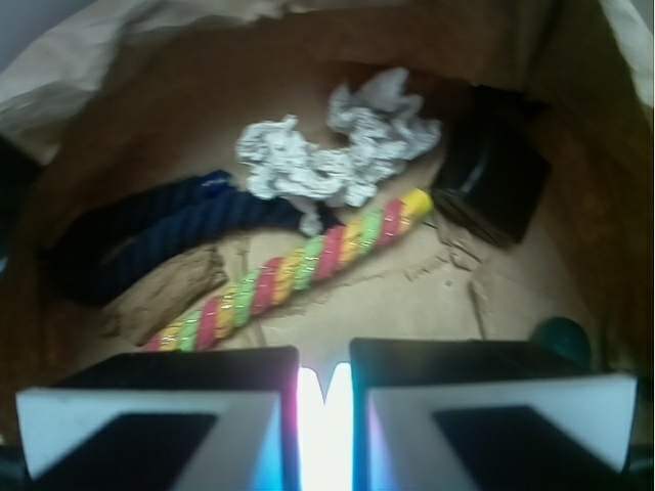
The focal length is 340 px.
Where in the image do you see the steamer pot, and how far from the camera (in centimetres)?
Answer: I don't see a steamer pot.
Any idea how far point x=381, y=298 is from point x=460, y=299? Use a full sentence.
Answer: As the crow flies, point x=381, y=298 to point x=460, y=299 is 3.9 cm.
